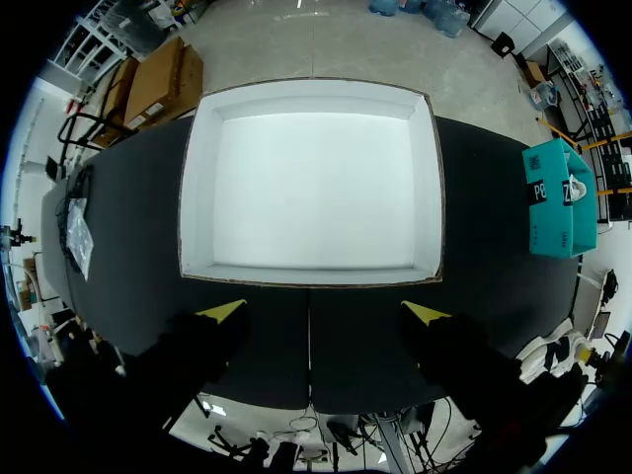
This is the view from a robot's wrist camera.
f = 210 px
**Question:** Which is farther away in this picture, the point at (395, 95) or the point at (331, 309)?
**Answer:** point at (331, 309)

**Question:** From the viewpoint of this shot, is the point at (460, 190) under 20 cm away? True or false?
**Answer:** false

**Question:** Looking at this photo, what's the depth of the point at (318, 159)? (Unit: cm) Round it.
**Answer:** 35

